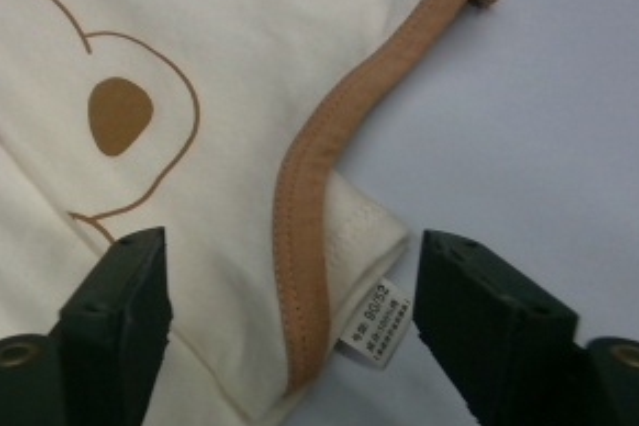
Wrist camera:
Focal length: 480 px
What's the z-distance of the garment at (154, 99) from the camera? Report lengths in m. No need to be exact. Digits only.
0.15
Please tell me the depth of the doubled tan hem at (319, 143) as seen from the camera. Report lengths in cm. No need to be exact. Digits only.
13
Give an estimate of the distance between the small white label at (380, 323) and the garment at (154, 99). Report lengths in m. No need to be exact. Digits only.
0.10
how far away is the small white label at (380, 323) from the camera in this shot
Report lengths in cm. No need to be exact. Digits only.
12
